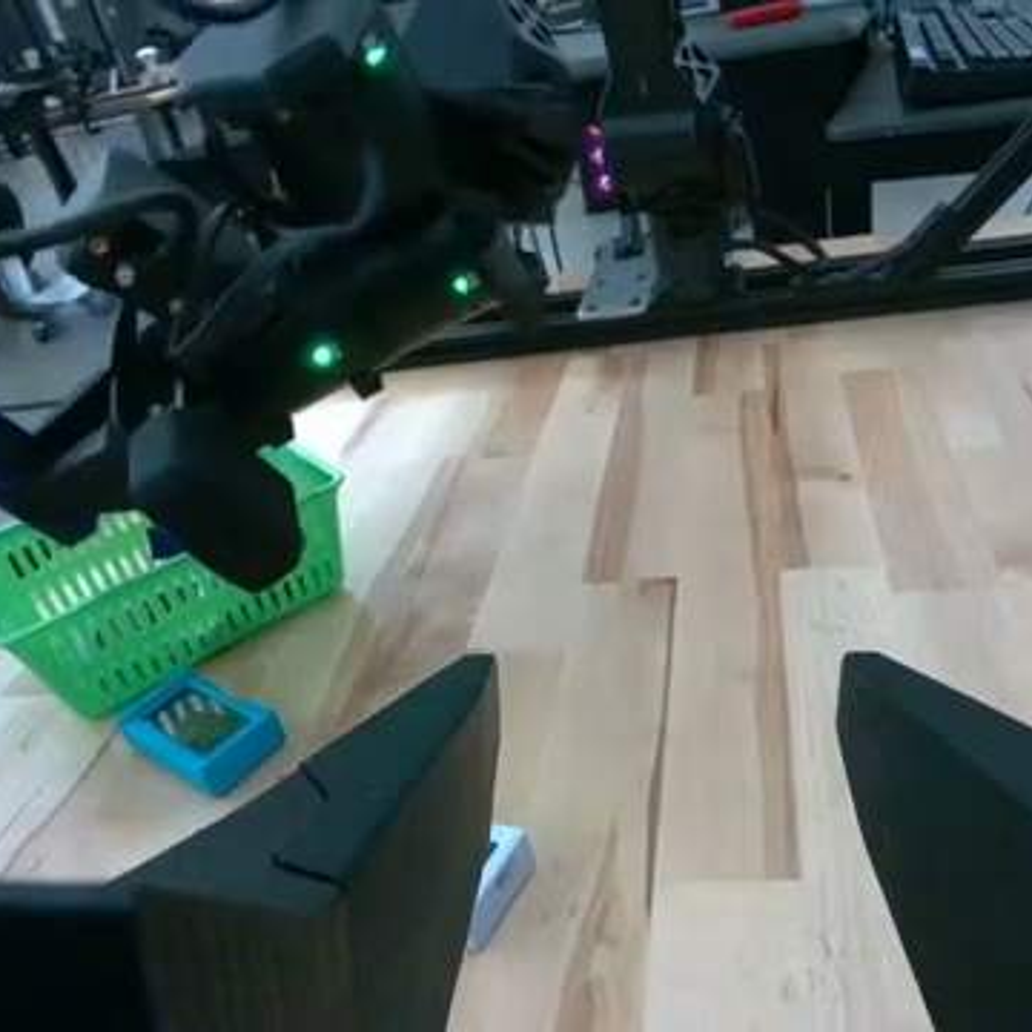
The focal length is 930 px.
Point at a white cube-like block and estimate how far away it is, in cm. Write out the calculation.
Position in the image: (508, 887)
Endpoints: (494, 929), (517, 829)
Apparent size = √((517 − 494)² + (929 − 829)²) = 103 px
Actual size ≈ 2.9 cm
Distance from the camera = focal length × actual size / apparent size = 930 × 2.9 / 103 = 26.2 cm
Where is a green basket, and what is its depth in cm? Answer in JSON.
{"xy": [107, 614], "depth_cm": 37.0}
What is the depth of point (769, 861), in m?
0.27
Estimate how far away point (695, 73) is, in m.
0.54
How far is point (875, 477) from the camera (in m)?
0.44
